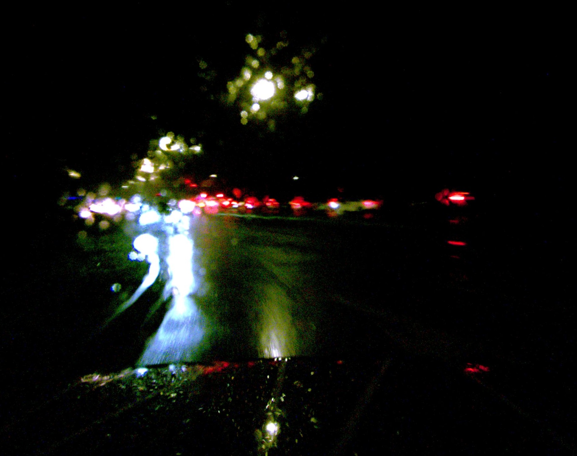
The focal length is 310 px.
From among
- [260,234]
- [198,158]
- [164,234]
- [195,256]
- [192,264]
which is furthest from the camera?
[198,158]

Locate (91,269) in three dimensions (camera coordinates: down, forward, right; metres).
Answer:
(0.99, 7.52, -4.73)

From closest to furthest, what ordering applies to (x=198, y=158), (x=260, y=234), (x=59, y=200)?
(x=260, y=234) < (x=59, y=200) < (x=198, y=158)

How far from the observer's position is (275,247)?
10508mm

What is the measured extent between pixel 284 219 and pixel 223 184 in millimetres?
61122

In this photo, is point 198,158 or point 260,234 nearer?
point 260,234

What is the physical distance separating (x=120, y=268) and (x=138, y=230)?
12140 millimetres

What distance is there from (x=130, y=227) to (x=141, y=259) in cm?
1393

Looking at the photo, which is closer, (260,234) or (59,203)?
(260,234)

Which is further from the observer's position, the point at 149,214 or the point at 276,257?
the point at 149,214

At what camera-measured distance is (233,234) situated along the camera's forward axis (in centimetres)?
1458

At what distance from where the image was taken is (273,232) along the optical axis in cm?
1349

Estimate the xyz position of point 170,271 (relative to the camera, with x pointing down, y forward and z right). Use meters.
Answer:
(1.06, 7.74, -2.89)

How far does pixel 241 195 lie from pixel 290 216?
2301 inches

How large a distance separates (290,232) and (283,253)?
5325 mm

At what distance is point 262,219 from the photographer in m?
23.2

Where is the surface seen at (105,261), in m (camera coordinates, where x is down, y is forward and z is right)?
(0.86, 8.10, -4.74)

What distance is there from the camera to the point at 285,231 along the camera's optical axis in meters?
14.1

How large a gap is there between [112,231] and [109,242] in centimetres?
433

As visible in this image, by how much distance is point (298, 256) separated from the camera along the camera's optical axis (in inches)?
332

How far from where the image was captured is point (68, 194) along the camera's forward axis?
19413 millimetres

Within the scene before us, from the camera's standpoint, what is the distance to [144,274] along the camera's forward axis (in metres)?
6.93

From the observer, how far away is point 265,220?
873 inches
